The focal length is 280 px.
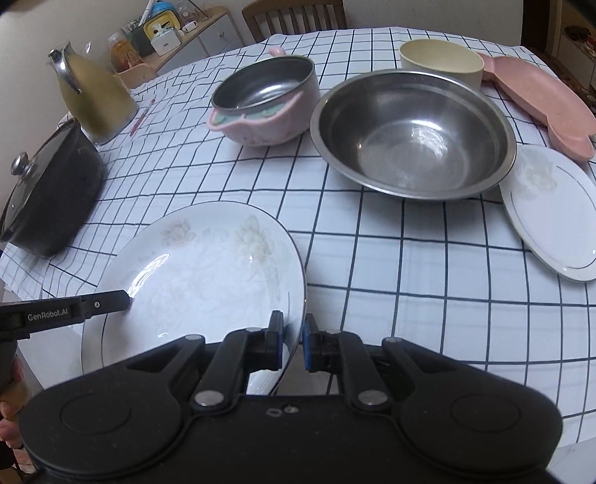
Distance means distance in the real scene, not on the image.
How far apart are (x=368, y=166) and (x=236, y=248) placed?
0.502ft

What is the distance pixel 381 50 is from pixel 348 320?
0.450 m

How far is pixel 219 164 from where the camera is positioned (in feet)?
1.069

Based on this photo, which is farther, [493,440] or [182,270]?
[182,270]

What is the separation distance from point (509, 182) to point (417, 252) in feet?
0.433

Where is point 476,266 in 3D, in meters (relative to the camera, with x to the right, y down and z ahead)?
(0.147, 0.010, 0.187)

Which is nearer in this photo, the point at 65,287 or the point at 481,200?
the point at 481,200

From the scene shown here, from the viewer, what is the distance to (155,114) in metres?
0.478

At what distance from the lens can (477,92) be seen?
200 millimetres

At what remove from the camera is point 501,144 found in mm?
178

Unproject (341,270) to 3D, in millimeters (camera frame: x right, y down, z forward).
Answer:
(39, 14, 220)

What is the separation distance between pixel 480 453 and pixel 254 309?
0.157m

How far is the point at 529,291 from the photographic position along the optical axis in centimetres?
16.2

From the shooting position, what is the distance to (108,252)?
32.2 centimetres

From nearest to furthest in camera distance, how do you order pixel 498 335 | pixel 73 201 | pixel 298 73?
pixel 498 335, pixel 298 73, pixel 73 201

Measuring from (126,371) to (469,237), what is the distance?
0.242 m

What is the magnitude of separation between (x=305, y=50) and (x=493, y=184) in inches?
17.67

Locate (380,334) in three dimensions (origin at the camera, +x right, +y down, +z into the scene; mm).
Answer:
(64, 59, 189)

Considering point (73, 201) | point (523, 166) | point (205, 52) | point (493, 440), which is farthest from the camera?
point (205, 52)

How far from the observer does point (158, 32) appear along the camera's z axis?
2.100 ft

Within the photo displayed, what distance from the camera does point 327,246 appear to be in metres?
0.234

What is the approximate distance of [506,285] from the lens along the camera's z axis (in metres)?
0.172

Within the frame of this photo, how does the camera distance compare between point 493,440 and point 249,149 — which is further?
point 249,149
